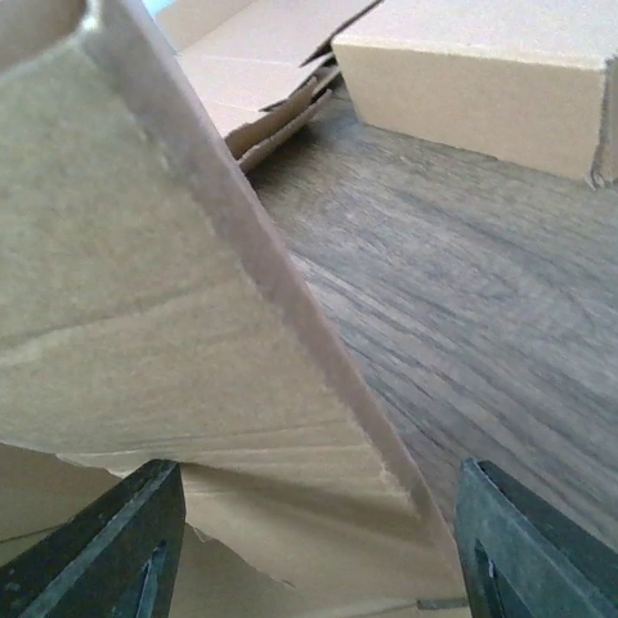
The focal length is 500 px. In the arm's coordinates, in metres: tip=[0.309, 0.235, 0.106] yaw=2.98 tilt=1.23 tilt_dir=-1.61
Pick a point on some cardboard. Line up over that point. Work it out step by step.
Cardboard: pixel (568, 89)
Where the gripper would land: (318, 490)
Error right in the picture ≈ 0.103 m
Error up in the picture ≈ 0.180 m
Picture right, in the arm's axes = (cos(yaw), sin(yaw)) = (cos(2.98), sin(2.98)) = (-0.987, 0.161)
Picture up, in the arm's axes = (-sin(yaw), cos(yaw)) = (-0.161, -0.987)
Move = error right * picture right + error up * picture up = 0.103 * (-0.987, 0.161) + 0.180 * (-0.161, -0.987) = (-0.131, -0.161) m
New position = tip + move = (0.309, 0.235) + (-0.131, -0.161) = (0.178, 0.074) m
Distance to move = sqrt((-0.131)^2 + (-0.161)^2) = 0.208 m
Already lined up (within 0.02 m)? 0.208 >= 0.02, so no
